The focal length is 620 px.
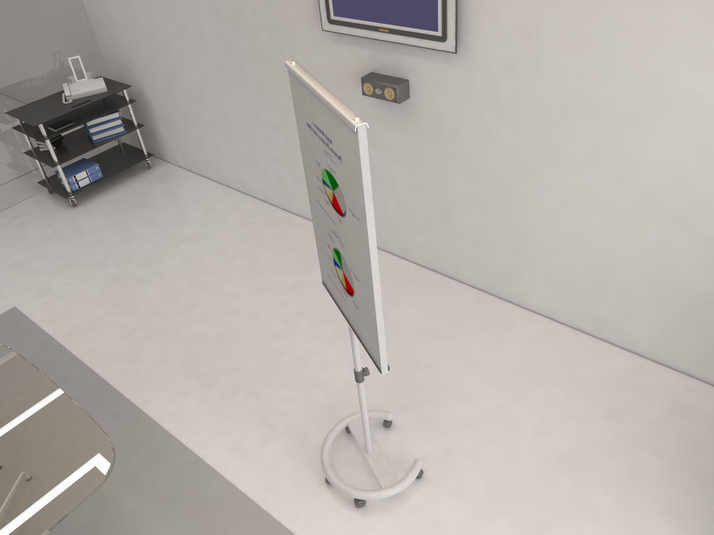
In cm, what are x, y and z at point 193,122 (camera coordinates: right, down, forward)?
(-150, -133, 568)

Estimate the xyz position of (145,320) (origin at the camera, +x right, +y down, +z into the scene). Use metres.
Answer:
(-1.52, 0.38, 4.44)

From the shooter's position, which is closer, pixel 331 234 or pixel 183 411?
pixel 331 234

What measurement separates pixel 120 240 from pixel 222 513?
2926mm

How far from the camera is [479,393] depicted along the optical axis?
3.63m

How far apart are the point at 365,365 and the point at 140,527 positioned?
5.07 ft

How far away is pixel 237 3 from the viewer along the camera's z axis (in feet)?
14.6

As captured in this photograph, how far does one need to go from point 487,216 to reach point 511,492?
169cm

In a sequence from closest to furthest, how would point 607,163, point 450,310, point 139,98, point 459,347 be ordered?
1. point 607,163
2. point 459,347
3. point 450,310
4. point 139,98

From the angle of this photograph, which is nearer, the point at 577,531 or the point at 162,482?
the point at 577,531

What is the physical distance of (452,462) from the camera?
10.8 feet

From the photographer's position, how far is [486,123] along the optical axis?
359cm

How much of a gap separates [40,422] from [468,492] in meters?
2.08

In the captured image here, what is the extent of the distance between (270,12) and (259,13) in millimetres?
131

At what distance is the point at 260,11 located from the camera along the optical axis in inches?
170

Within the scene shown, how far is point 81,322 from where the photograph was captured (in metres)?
4.48

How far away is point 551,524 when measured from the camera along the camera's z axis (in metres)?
2.96

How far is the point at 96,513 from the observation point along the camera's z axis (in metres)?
3.23

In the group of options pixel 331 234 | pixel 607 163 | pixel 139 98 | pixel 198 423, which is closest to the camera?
pixel 331 234

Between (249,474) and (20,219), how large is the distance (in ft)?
12.6

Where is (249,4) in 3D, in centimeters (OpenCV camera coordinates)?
(-76, -186, 437)

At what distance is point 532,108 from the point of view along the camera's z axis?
132 inches

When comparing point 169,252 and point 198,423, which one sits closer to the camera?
point 198,423
